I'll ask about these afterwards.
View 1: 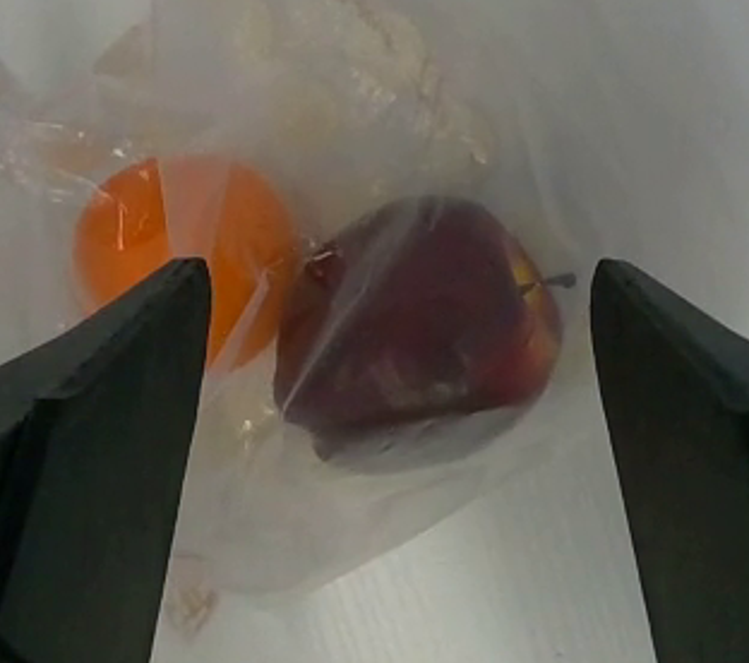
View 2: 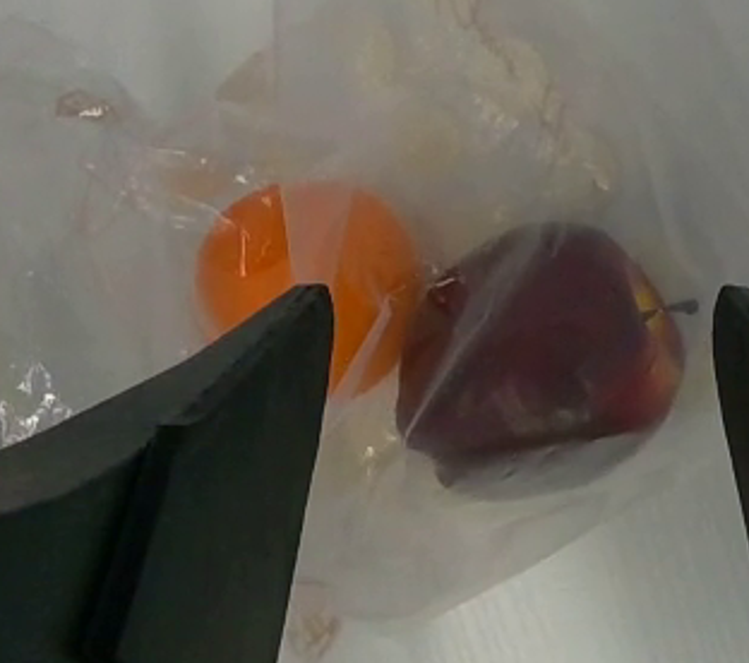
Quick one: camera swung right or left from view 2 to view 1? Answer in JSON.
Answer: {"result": "right"}
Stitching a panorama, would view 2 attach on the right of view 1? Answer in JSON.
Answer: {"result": "no"}
